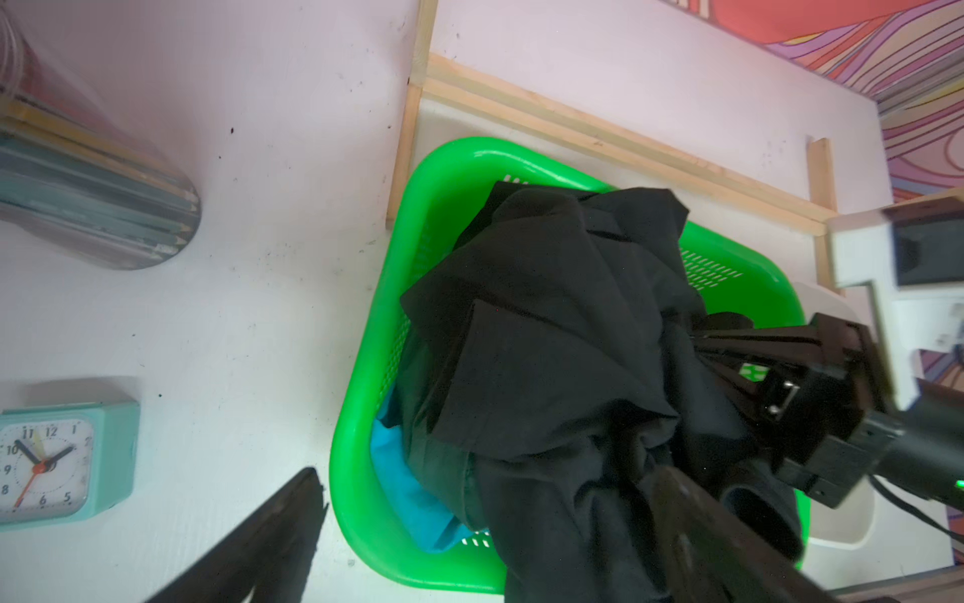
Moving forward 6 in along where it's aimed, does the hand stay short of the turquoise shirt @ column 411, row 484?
Nope.
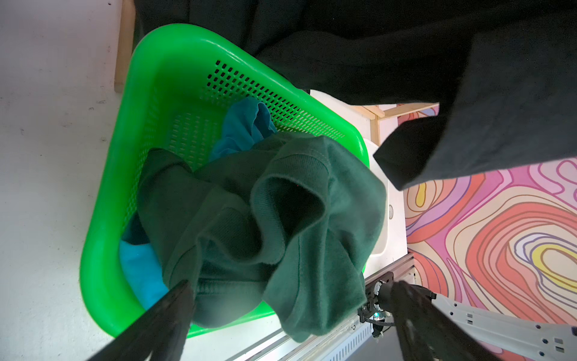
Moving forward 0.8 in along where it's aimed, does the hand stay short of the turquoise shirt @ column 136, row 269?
Yep.
